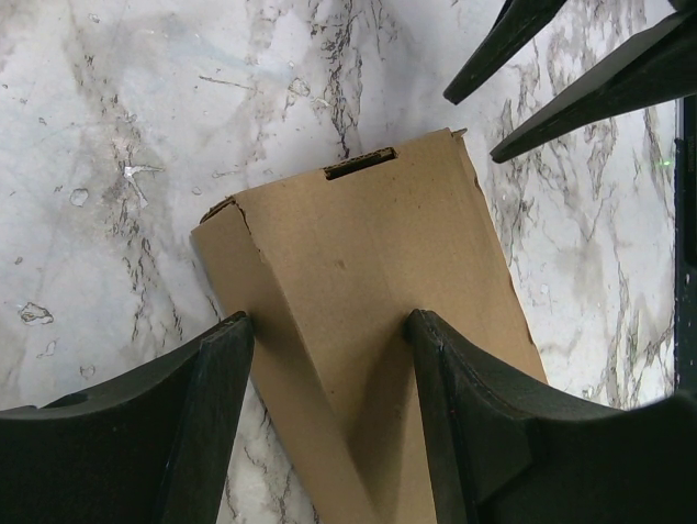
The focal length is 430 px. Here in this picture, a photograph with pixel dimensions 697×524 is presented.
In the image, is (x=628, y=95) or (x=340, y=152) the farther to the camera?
(x=340, y=152)

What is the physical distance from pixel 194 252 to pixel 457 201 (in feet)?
0.34

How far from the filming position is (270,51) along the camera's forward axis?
18.9 cm

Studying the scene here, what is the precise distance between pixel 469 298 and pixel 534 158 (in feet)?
0.51

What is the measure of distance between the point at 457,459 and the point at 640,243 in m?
0.32

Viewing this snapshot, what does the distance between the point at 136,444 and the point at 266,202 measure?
0.244 feet

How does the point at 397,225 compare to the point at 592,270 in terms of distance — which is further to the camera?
the point at 592,270

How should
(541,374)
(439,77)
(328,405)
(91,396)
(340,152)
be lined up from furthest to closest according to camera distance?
1. (439,77)
2. (340,152)
3. (541,374)
4. (328,405)
5. (91,396)

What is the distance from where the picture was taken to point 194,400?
0.09m

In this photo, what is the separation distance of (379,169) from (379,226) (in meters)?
0.02

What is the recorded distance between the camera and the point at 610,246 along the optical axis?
30.6 cm

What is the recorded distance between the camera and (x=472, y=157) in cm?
24.5

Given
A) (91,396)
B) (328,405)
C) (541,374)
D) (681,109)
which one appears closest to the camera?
(91,396)

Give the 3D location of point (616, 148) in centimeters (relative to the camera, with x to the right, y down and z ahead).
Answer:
(20.3, -8.6, 32.2)

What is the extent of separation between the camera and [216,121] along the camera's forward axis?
0.574ft

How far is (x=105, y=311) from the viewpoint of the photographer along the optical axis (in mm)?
149

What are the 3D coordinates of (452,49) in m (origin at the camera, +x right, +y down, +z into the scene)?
(0.060, -0.121, 0.245)

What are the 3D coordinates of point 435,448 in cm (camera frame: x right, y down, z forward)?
(2.2, 4.8, 11.0)

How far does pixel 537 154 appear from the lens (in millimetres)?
274

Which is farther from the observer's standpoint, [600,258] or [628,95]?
[600,258]

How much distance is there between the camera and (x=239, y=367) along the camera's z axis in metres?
0.13

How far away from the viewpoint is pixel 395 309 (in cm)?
14.4

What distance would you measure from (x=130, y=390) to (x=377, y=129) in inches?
6.69
